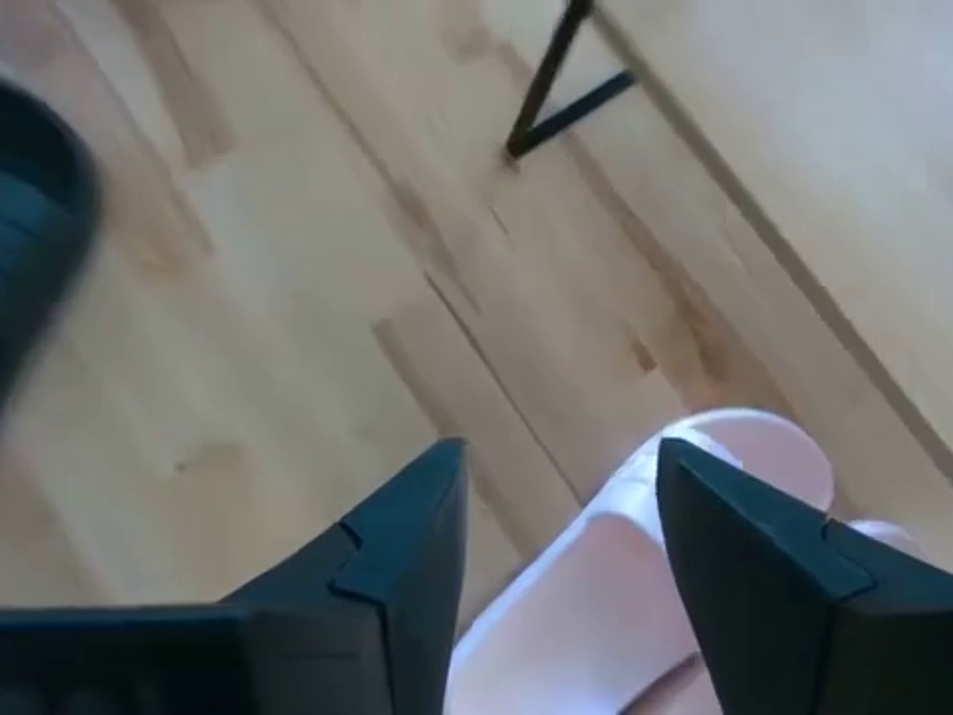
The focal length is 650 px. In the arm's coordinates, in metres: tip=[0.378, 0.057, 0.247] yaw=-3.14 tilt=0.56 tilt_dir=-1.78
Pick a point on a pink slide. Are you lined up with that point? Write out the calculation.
Pink slide: pixel (570, 646)
Going straight down, the gripper lands at: (475, 474)
Offset right in the picture ≈ 0.050 m
Offset up in the picture ≈ -0.087 m
Picture right, in the arm's axes = (cos(yaw), sin(yaw)) = (cos(-3.14), sin(-3.14)) = (-1.000, -0.002)
Picture up, in the arm's axes = (-sin(yaw), cos(yaw)) = (0.002, -1.000)
Move = offset right × picture right + offset up × picture up = 0.050 × (-1.000, -0.002) + (-0.087) × (0.002, -1.000) = (-0.050, 0.087) m
Goal = tip + move = (0.378, 0.057) + (-0.050, 0.087) = (0.328, 0.144) m
Length of the move = √((-0.050)² + 0.087²) = 0.100 m
Lined up (within 0.02 m)? 0.100 ≥ 0.02, so no
